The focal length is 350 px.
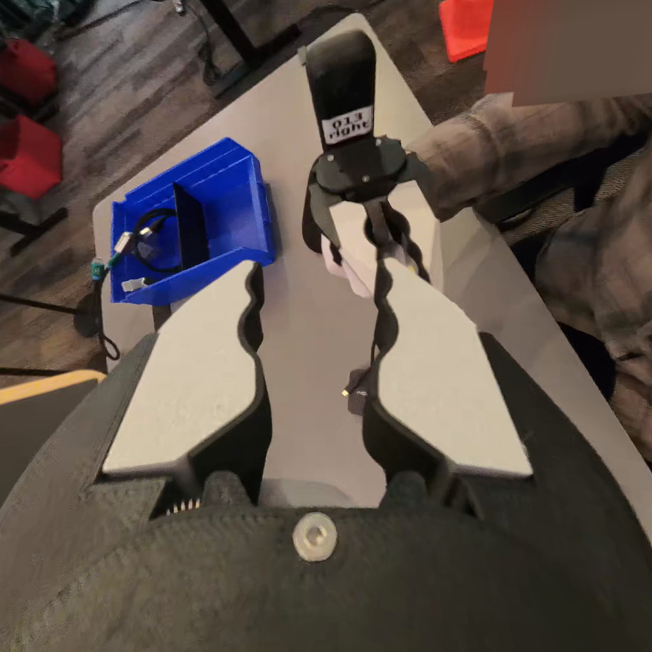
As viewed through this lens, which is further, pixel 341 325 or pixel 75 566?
pixel 341 325

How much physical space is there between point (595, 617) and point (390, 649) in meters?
0.026

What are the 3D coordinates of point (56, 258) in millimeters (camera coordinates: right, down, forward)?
(-1714, -445, 2151)

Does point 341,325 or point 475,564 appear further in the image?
point 341,325

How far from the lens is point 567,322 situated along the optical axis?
18.13 inches

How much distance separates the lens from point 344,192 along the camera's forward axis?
0.859 ft

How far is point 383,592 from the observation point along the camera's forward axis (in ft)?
0.156

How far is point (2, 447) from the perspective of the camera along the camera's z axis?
421 mm

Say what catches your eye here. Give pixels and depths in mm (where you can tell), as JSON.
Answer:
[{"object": "blue bin", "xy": [226, 192], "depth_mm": 666}, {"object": "switch", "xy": [356, 395]}]

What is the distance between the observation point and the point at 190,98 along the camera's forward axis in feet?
6.218

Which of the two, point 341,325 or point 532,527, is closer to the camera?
point 532,527

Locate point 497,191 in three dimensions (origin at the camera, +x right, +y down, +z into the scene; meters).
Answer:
(0.194, -0.157, 0.389)

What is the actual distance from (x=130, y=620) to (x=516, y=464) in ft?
0.201

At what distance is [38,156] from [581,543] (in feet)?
10.116

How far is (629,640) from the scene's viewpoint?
0.048 metres

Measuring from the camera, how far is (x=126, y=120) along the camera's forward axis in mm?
2113

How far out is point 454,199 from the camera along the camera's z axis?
0.362 metres
